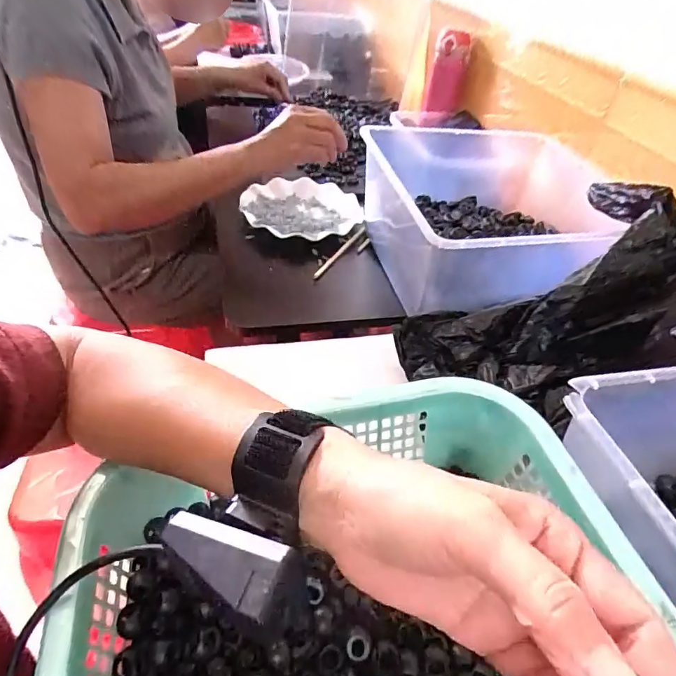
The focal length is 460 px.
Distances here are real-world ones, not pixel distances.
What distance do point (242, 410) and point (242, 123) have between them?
99.5 cm

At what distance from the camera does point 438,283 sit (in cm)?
50.2

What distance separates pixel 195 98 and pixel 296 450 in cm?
103.6

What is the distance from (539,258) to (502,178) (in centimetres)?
31.1

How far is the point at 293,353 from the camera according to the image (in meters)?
0.526

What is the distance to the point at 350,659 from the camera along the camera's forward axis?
0.270 metres

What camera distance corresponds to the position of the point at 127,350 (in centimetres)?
29.0

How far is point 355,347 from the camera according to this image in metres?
0.534

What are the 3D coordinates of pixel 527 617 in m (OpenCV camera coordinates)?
(0.056, 0.082, 0.136)

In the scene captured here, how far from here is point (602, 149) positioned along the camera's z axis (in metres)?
0.639

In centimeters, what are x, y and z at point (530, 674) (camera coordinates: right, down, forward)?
(7.5, 13.1, 18.1)

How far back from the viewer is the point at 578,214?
26.65 inches

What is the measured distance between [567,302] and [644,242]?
3.38 inches

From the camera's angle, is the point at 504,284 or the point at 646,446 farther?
the point at 504,284

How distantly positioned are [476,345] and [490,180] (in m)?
0.395

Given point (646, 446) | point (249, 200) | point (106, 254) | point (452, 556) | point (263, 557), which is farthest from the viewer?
point (106, 254)

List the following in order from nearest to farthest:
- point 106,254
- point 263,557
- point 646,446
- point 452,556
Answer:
1. point 452,556
2. point 263,557
3. point 646,446
4. point 106,254

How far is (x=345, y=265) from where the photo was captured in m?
0.653

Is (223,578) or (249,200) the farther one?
(249,200)

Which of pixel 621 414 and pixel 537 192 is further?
pixel 537 192

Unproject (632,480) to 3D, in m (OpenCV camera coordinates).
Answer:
(0.159, 0.077, 0.250)

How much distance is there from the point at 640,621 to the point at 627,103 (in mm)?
605

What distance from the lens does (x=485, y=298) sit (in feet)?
1.734
